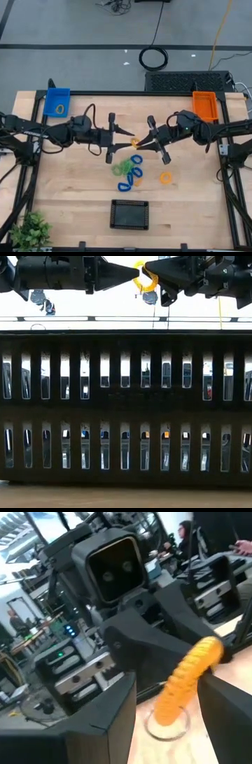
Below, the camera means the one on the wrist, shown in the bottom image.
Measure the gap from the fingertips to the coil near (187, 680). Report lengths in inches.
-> 0.5 inches
